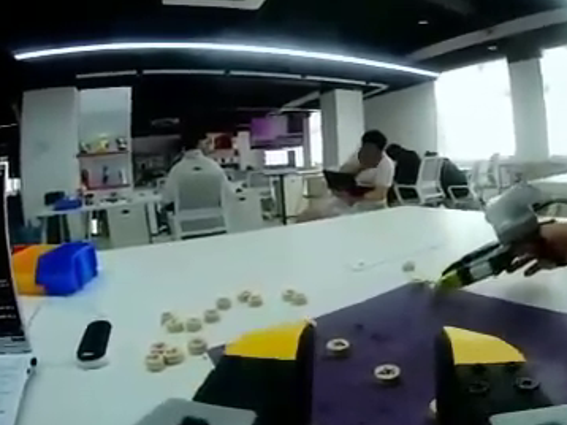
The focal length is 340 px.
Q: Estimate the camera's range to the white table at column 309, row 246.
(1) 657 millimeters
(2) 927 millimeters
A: 2
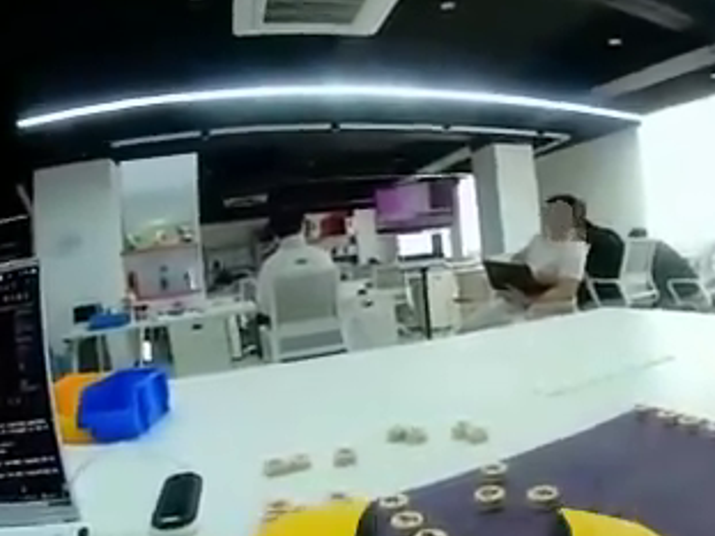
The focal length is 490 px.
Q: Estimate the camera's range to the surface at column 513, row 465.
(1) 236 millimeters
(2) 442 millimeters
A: 2
